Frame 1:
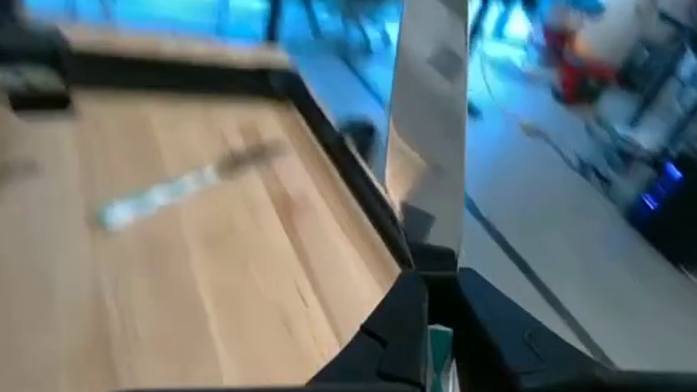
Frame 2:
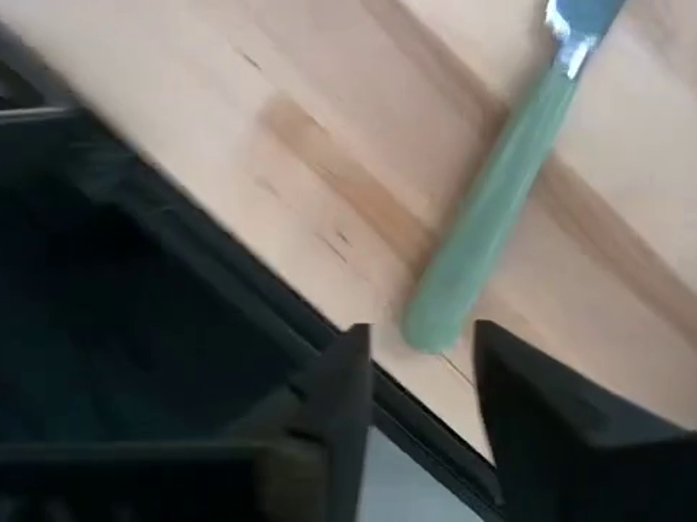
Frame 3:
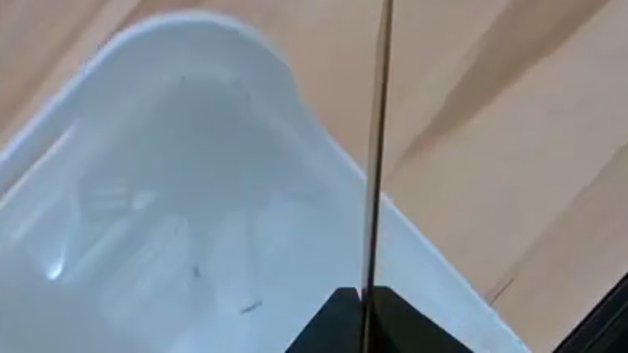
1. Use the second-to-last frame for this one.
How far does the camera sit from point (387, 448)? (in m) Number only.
0.2
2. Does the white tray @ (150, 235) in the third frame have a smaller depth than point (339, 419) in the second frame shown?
No
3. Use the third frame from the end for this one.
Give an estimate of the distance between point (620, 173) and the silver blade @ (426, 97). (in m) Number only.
3.6
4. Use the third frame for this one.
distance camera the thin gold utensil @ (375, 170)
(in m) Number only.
0.2
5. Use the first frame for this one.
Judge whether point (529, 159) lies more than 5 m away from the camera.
No
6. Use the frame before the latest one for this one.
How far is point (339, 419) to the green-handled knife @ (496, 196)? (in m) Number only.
0.1
